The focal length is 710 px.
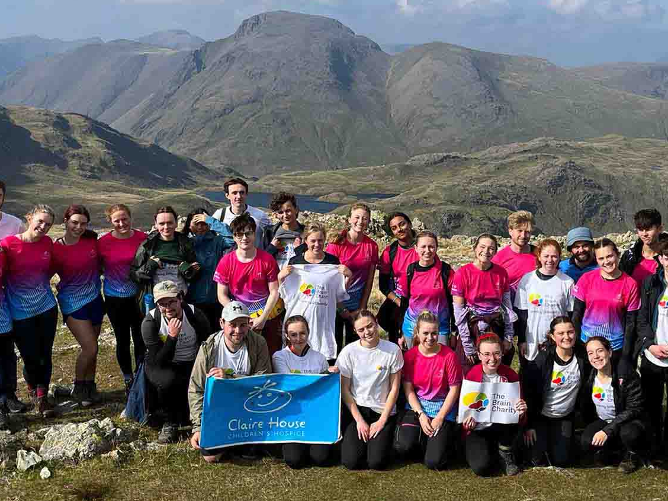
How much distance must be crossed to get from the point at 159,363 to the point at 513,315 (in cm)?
530

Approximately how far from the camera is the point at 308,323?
10964mm

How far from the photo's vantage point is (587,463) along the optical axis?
966 centimetres

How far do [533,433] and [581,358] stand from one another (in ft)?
4.06

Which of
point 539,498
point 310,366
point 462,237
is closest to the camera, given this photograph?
point 539,498

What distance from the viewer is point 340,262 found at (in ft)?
37.6

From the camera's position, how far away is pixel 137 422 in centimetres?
1115

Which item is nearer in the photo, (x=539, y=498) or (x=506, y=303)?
(x=539, y=498)

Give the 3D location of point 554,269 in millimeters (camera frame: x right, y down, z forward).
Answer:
(3274, 278, 10275)

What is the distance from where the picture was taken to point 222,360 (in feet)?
33.2

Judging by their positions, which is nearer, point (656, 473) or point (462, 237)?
point (656, 473)

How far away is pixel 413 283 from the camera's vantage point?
11.0 meters

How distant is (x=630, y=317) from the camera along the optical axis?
9587mm

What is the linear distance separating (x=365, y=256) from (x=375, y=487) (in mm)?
3898

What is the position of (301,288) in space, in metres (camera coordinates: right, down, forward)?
(-0.49, 0.59, 11.03)

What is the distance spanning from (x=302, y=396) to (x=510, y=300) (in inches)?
135

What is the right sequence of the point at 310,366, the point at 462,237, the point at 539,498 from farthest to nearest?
the point at 462,237 → the point at 310,366 → the point at 539,498

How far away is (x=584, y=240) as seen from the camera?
10.4m

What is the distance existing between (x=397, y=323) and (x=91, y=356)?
16.9 ft

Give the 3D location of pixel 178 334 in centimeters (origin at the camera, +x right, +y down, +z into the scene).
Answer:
(-223, 123, 1055)

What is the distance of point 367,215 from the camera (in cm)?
1108

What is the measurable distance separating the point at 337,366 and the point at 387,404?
0.91 meters
